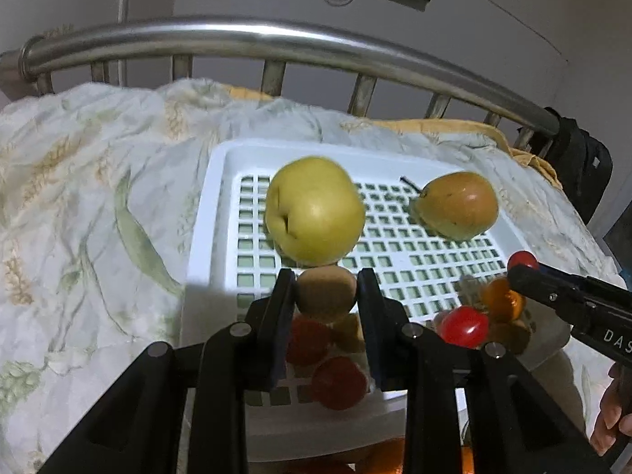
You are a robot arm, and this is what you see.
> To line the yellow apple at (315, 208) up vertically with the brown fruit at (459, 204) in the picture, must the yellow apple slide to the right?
Yes.
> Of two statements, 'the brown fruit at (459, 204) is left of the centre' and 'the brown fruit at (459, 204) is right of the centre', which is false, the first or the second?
The first.
